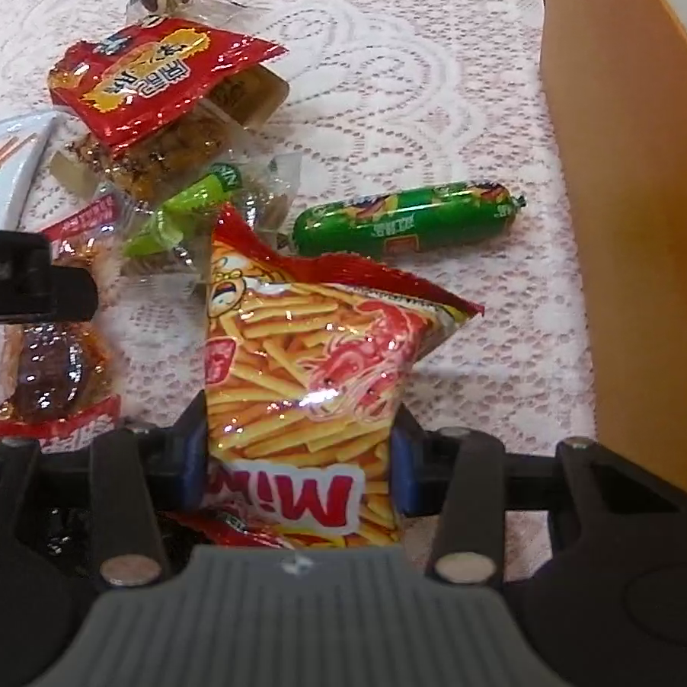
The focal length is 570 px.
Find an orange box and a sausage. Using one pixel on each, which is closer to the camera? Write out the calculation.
Orange box: pixel (682, 244), depth ≈ 10.9 cm
Sausage: pixel (408, 219), depth ≈ 20.5 cm
Compare the depths: 10.9 < 20.5
Answer: orange box
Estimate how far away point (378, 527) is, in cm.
10.9
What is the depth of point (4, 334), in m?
0.231
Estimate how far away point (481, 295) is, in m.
0.206
